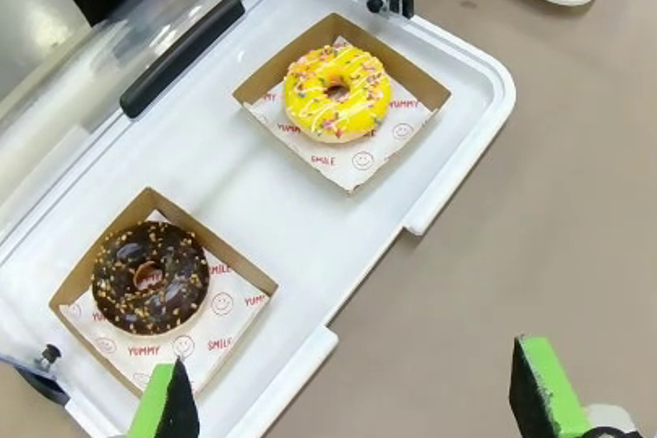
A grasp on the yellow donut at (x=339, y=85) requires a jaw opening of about 9 centimeters.
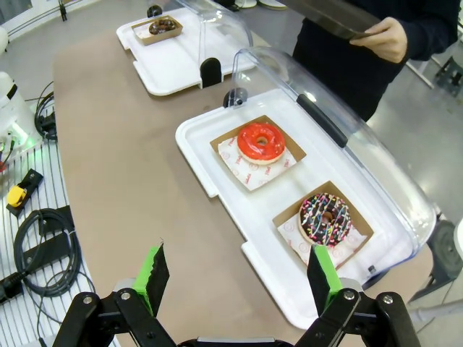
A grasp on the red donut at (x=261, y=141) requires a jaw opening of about 9 centimeters.
